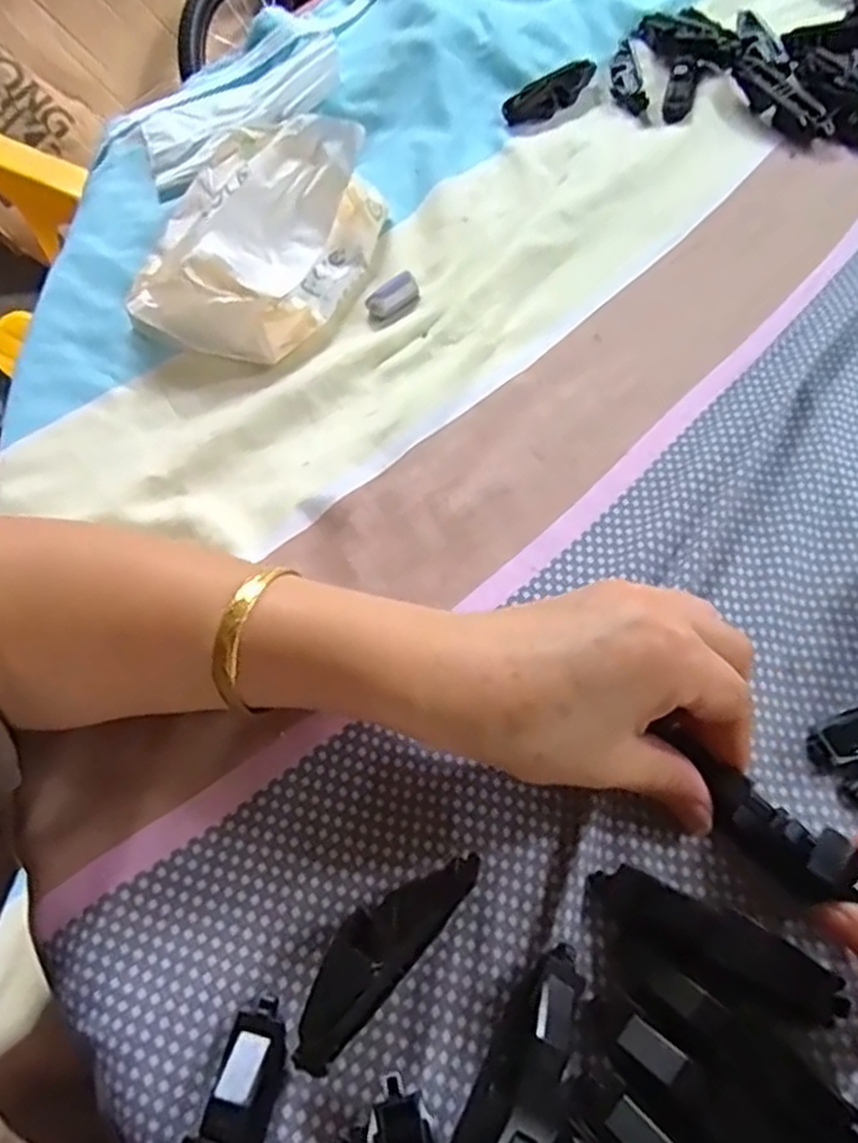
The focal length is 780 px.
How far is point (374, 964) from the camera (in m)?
0.243
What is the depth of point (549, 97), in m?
0.512
